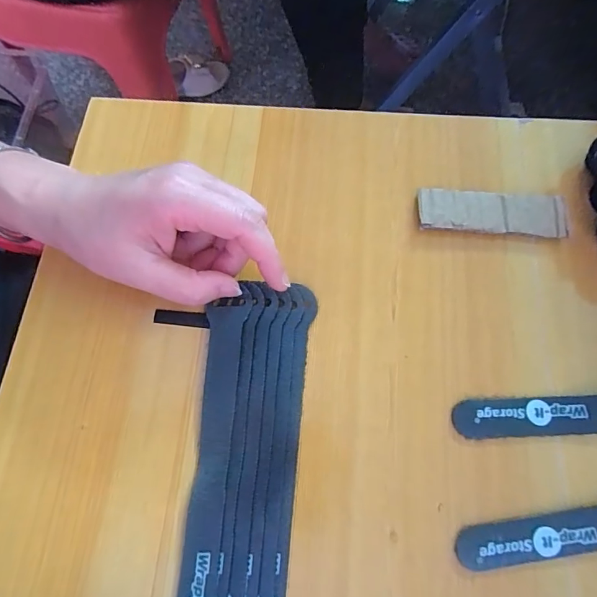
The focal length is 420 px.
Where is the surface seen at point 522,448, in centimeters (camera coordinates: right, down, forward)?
(11.7, 7.9, 21.8)

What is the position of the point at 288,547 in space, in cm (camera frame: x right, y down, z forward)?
(-0.5, 12.0, 20.1)

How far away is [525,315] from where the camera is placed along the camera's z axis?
243 millimetres

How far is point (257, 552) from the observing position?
0.198 m

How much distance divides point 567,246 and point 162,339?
25.0 centimetres

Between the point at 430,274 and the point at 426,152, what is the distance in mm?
95

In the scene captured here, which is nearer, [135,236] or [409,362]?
[135,236]

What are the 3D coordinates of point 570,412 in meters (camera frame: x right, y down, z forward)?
(0.146, 0.061, 0.223)

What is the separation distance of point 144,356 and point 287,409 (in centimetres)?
8.6

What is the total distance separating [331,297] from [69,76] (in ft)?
3.437

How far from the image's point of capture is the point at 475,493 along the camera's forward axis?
0.211 metres

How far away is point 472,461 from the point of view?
216mm

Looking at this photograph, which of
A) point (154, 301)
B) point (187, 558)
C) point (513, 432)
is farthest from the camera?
point (154, 301)

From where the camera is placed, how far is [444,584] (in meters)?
0.198

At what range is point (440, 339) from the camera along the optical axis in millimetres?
239

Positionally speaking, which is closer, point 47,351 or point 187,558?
point 187,558

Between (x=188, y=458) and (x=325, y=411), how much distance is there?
7.5 cm

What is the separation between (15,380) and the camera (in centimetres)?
23.0

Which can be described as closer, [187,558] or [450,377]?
[187,558]

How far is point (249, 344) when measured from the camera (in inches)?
9.00

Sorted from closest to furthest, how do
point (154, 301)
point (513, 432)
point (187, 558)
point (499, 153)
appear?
1. point (187, 558)
2. point (513, 432)
3. point (154, 301)
4. point (499, 153)

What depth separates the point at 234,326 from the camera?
0.763 feet

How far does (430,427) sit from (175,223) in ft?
0.551
